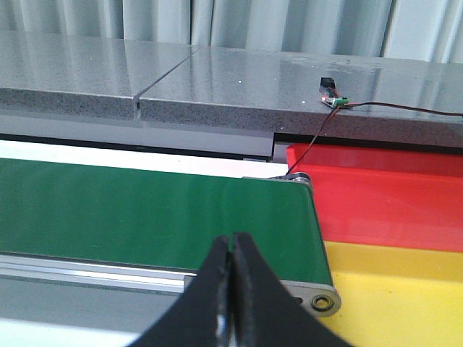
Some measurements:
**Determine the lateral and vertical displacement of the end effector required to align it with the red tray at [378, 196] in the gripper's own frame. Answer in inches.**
Right: 8.2 in, down: 6.0 in.

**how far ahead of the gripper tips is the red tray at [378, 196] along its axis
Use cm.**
36.7 cm.

